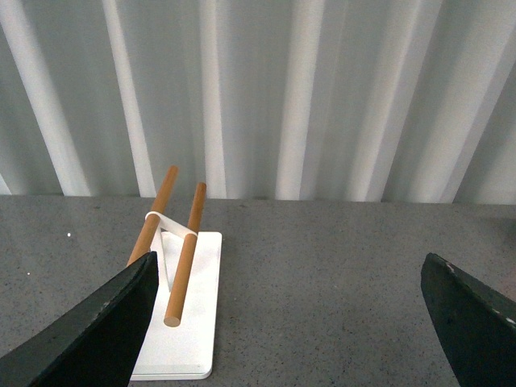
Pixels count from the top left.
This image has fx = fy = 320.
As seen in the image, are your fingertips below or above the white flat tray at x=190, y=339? above
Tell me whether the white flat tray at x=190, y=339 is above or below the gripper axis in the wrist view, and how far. 10.7 inches down
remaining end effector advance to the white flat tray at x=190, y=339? 6.8 inches
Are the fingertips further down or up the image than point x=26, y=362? up
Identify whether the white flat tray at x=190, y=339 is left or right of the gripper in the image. left
